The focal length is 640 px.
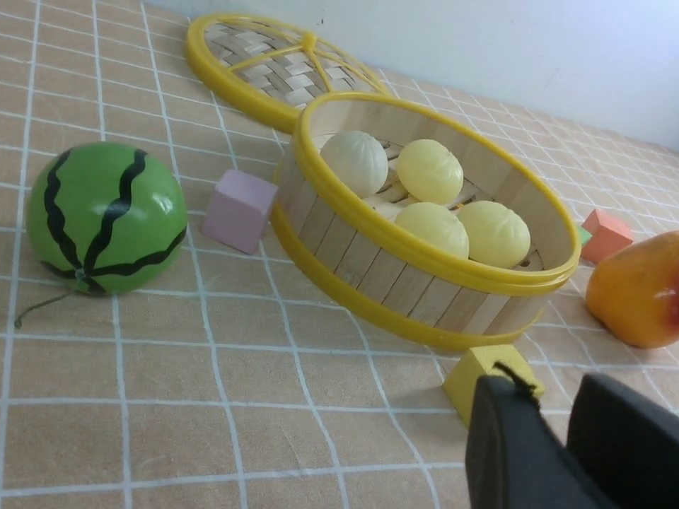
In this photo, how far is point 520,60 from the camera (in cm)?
88.2

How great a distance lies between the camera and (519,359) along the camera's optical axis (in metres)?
0.378

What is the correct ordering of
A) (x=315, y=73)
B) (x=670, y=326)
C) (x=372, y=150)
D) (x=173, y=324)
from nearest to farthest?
(x=173, y=324) < (x=372, y=150) < (x=670, y=326) < (x=315, y=73)

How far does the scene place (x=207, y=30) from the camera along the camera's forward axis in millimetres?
604

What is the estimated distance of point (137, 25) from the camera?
602 mm

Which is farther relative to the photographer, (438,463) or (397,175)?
(397,175)

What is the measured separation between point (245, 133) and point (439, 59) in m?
0.401

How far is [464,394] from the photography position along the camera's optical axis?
0.369 meters

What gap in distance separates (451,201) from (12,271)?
13.42 inches

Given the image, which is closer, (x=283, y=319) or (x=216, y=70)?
(x=283, y=319)

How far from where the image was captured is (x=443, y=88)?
0.862 m

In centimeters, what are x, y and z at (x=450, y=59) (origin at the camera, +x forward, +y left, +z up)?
(84.4, -14.3, 25.3)

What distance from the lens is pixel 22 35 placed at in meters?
0.498

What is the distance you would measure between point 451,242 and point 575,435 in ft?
0.962

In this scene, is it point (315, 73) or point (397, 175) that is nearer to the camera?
point (397, 175)

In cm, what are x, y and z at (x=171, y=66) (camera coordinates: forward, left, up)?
(56.5, 15.0, 16.8)

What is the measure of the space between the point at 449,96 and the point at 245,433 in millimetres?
647

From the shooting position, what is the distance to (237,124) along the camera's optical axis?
0.534 m

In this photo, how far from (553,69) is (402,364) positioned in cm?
67.0

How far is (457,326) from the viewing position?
1.328 feet

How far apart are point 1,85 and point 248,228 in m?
0.207

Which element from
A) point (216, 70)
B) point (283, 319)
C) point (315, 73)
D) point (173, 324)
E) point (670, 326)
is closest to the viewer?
point (173, 324)

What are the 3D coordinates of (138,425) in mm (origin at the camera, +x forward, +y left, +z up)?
(274, 88, -75)
